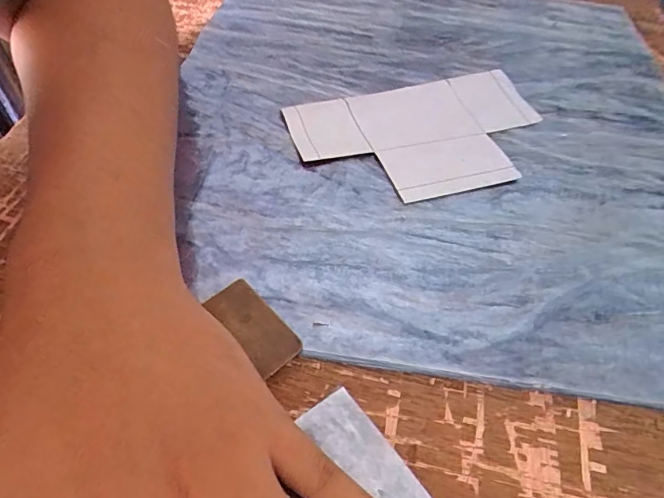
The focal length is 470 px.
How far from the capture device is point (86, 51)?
234 mm

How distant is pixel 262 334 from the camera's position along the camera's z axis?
8.20 inches

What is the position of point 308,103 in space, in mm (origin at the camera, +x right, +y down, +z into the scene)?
(-16, -102, 325)

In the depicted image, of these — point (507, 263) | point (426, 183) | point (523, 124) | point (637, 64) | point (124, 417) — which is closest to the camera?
point (124, 417)

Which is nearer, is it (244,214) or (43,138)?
(43,138)

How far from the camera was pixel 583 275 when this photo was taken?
244 millimetres

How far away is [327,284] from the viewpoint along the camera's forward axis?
0.752 ft

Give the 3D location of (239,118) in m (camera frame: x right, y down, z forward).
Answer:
(-0.061, -0.087, 0.311)

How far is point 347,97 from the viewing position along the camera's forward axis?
330 millimetres

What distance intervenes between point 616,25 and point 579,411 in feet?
1.290

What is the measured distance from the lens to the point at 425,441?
19.2 cm

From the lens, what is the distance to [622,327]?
0.227 m

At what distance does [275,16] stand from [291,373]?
0.329m

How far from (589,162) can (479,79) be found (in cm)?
10.1

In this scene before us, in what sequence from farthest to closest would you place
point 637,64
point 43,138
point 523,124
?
point 637,64 > point 523,124 > point 43,138

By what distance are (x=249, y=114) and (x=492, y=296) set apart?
0.195 m

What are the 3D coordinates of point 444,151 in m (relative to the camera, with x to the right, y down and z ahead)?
(0.072, -0.063, 0.299)

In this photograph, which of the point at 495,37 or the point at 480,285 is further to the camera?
the point at 495,37

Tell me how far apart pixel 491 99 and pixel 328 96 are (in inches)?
4.58

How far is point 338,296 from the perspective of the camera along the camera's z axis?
226 millimetres

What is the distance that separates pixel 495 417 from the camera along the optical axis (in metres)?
0.201

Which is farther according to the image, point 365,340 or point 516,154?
point 516,154

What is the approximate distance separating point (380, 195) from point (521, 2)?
0.309m
